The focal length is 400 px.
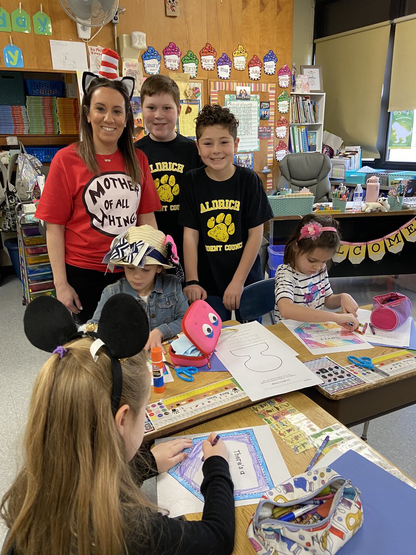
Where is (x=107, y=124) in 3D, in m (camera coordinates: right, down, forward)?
(-0.39, -0.60, 1.57)

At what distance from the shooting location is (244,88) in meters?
4.50

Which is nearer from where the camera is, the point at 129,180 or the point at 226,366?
the point at 226,366

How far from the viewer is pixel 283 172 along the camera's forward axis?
4.48 metres

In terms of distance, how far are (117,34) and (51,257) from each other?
296 centimetres

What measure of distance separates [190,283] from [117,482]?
1206mm

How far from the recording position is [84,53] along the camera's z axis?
3508mm

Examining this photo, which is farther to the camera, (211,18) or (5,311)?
(211,18)

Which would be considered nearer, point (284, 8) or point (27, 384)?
point (27, 384)

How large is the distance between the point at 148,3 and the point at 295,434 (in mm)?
4096

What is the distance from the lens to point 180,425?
39.7 inches

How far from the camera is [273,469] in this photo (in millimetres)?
885

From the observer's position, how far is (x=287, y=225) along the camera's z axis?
3.36 m

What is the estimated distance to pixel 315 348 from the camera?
4.53 feet

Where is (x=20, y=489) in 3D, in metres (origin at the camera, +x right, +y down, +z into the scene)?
(-0.33, 0.37, 0.70)

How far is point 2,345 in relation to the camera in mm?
2906

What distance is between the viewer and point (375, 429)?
2.00 metres

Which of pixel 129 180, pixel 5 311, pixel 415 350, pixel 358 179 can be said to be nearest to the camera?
pixel 415 350

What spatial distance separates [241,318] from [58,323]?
121 centimetres

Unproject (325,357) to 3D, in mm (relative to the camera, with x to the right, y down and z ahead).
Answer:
(386, 263, 1316)

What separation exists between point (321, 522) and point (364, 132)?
240 inches

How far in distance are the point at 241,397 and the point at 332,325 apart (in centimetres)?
62

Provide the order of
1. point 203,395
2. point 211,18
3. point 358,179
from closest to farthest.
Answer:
point 203,395 < point 211,18 < point 358,179
